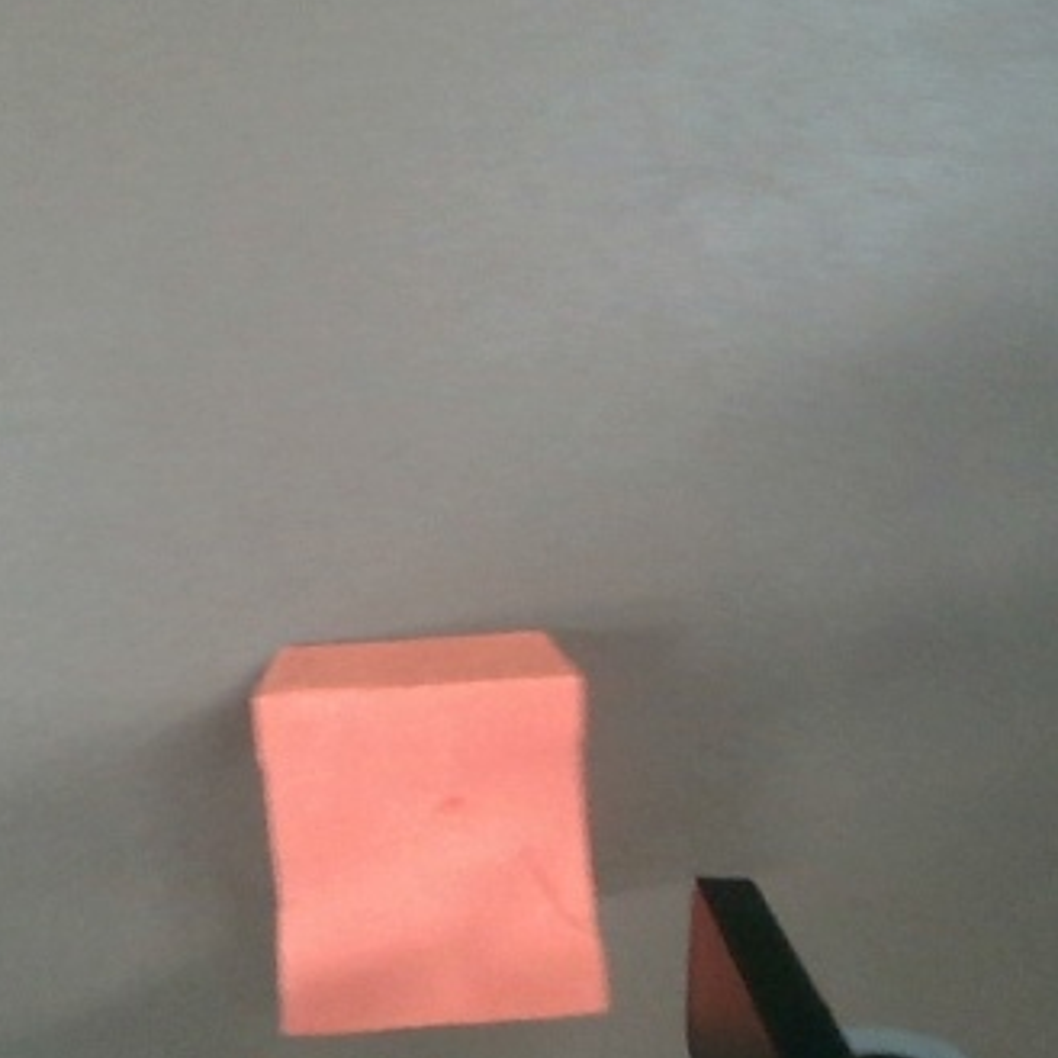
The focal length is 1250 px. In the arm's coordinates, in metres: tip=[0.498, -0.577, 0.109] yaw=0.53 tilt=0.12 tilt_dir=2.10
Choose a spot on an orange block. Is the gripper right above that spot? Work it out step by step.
Orange block: at (426, 760)
Where the gripper would land: (345, 838)
Error right in the picture ≈ 0.014 m
Error up in the picture ≈ 0.014 m
Picture right, in the arm's axes = (cos(yaw), sin(yaw)) = (cos(0.53), sin(0.53)) = (0.863, 0.506)
Picture up, in the arm's axes = (-sin(yaw), cos(yaw)) = (-0.506, 0.863)
Move = error right * picture right + error up * picture up = 0.014 * (0.863, 0.506) + 0.014 * (-0.506, 0.863) = (0.005, 0.019) m
Goal = tip + move = (0.498, -0.577) + (0.005, 0.019) = (0.503, -0.558) m
Length of the move = sqrt(0.005^2 + 0.019^2) = 0.01965 m
Lined up (within 0.02 m)? 0.01965 < 0.02, so yes
